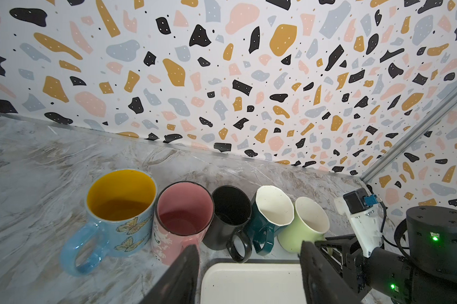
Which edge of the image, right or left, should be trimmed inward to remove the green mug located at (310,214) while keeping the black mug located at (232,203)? right
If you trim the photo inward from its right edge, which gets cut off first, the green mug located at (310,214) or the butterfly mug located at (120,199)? the green mug
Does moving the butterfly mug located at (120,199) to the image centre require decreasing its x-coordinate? no
